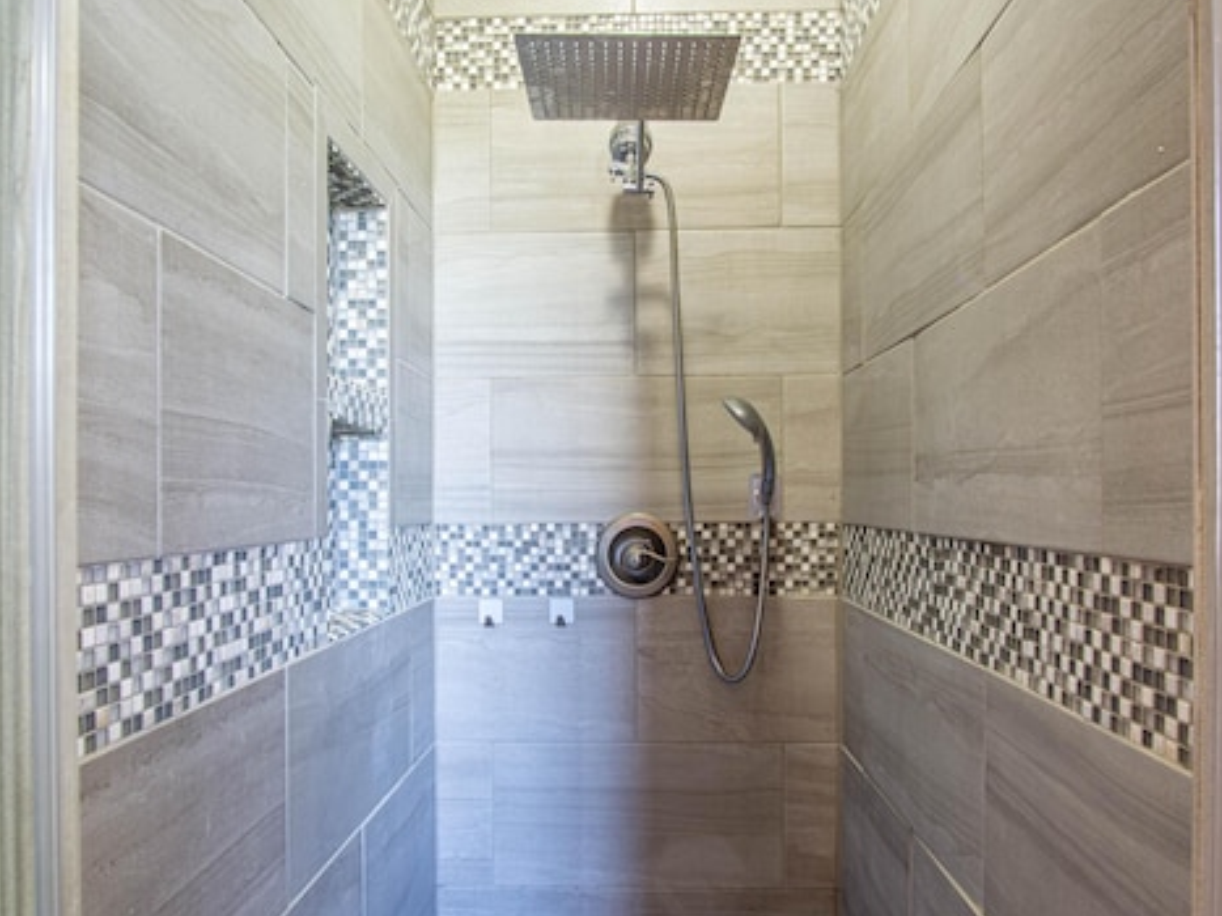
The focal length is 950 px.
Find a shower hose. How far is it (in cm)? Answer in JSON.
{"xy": [689, 493], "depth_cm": 184.1}
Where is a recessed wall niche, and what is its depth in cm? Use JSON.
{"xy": [357, 401], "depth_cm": 155.6}
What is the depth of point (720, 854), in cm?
191.1
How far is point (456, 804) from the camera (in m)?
1.924
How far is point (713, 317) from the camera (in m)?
1.891
